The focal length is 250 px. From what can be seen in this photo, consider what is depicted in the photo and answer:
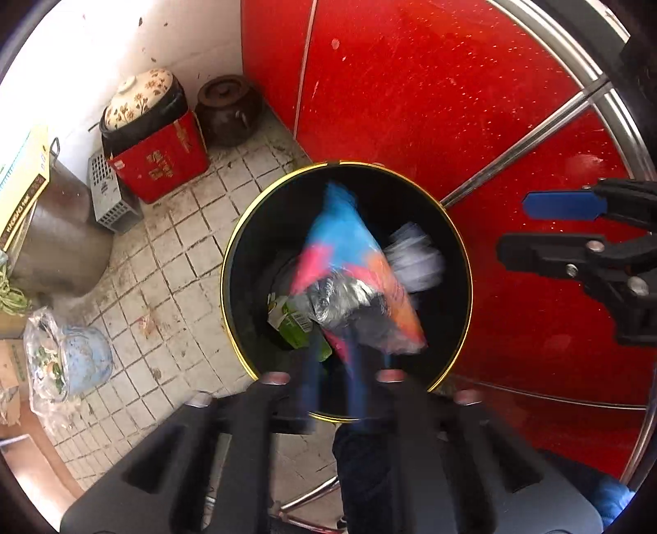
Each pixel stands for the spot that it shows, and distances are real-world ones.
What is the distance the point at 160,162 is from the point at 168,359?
56.1 centimetres

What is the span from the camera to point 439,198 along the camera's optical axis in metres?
0.336

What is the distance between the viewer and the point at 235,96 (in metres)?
0.574

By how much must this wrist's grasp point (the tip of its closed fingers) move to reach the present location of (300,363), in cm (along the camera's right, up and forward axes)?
(-1.1, -0.2, -3.8)

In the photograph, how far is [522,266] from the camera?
0.086 metres

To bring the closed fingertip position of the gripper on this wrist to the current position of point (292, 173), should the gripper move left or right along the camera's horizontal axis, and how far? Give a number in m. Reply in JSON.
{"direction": "left", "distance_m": 0.033}

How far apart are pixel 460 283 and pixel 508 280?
4.51 inches

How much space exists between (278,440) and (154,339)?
18.45 inches

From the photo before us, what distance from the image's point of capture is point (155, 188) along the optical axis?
2.023 feet

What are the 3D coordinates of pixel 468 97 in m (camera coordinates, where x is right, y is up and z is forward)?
(0.150, 0.183, 0.196)

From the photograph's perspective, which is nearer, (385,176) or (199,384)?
(385,176)

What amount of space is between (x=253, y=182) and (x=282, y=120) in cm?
21.9

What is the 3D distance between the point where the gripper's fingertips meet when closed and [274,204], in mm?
144

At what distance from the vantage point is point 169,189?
2.195 feet

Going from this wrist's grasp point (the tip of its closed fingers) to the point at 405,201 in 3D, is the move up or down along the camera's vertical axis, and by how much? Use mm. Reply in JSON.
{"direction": "up", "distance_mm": 107}

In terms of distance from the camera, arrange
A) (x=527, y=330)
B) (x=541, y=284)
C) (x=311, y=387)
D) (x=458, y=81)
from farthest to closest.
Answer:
(x=527, y=330), (x=541, y=284), (x=458, y=81), (x=311, y=387)

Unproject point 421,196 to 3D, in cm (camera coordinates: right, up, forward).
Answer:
(9.7, 7.3, 24.5)

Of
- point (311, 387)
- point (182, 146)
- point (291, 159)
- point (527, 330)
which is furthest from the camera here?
point (291, 159)

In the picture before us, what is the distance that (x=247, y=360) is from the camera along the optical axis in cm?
18.2

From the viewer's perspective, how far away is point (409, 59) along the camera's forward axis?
0.220 metres

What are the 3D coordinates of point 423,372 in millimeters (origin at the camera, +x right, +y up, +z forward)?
(98, -110, 234)

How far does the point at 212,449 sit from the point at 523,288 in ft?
1.198

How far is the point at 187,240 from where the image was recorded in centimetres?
67.2

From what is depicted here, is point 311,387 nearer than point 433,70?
Yes

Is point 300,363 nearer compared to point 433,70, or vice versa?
point 300,363

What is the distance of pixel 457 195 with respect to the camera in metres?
0.298

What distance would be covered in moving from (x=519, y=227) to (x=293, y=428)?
304mm
